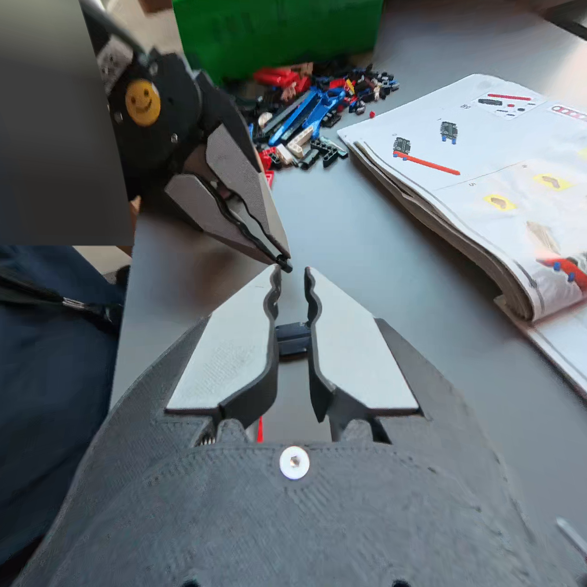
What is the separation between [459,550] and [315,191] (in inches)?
10.71

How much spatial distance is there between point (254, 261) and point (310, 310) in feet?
0.429

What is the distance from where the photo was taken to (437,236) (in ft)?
0.709

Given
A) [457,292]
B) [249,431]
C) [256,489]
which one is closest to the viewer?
[256,489]

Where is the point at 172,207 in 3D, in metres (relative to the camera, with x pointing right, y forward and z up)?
(-0.092, 0.187, 0.066)

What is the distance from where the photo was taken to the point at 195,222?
18.8 cm

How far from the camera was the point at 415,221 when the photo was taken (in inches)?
8.95

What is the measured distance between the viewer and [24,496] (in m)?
0.175

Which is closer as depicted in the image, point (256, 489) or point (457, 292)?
point (256, 489)

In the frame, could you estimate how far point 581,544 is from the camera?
0.386ft

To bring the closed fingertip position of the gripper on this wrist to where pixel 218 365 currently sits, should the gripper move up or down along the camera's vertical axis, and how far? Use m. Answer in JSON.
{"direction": "down", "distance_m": 0.036}

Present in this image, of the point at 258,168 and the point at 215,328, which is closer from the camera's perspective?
the point at 215,328

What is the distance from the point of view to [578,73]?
276 millimetres

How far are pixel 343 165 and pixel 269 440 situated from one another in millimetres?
278

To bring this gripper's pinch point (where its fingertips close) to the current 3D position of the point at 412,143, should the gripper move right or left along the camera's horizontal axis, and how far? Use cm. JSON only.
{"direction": "right", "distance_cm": 12.4}

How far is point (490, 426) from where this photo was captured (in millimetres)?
150

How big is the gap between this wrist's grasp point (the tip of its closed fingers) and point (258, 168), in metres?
0.080

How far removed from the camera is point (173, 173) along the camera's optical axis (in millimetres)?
184

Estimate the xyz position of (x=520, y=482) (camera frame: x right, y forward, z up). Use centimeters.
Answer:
(12.6, 13.7, -10.5)

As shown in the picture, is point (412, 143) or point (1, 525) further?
point (412, 143)

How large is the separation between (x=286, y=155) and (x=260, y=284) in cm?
22.7

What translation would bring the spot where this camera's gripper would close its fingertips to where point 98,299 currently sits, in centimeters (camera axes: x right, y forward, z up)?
(-21.8, 12.3, -2.1)

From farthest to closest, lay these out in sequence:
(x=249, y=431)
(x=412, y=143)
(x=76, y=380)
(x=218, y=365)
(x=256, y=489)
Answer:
1. (x=412, y=143)
2. (x=76, y=380)
3. (x=249, y=431)
4. (x=218, y=365)
5. (x=256, y=489)

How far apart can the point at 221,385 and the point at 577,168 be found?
31.3cm

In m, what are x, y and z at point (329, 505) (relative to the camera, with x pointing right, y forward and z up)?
(0.006, 0.044, -0.038)

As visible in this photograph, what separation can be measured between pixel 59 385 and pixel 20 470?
0.057 meters

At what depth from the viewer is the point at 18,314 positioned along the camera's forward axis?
7.87 inches
